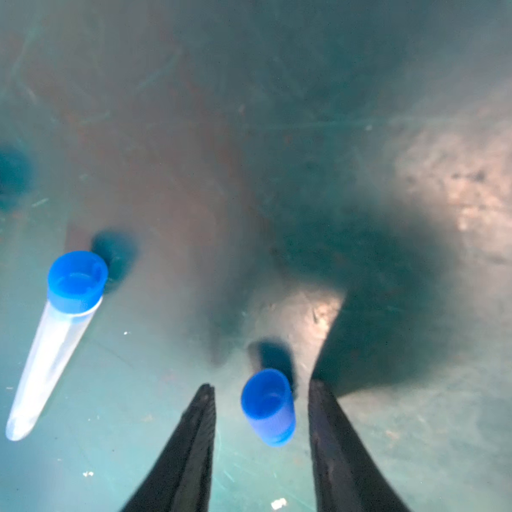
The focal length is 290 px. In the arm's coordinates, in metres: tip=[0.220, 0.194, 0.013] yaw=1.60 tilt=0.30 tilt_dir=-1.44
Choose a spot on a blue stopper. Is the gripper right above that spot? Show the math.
Blue stopper: pixel (268, 406)
Going straight down, the gripper lands at: (256, 403)
Offset right in the image ≈ 0.004 m
Offset up in the image ≈ 0.005 m
Image right, in the arm's axes = (cos(yaw), sin(yaw)) = (cos(1.60), sin(1.60)) = (-0.029, 1.000)
Image up, in the arm's axes = (-sin(yaw), cos(yaw)) = (-1.000, -0.029)
Move = offset right × image right + offset up × image up = 0.004 × (-0.029, 1.000) + 0.005 × (-1.000, -0.029) = (-0.005, 0.004) m
Goal = tip + move = (0.220, 0.194) + (-0.005, 0.004) = (0.215, 0.198) m
Distance to move = √((-0.005)² + 0.004²) = 0.006 m
Lined up (within 0.02 m)? 0.006 < 0.02, so yes
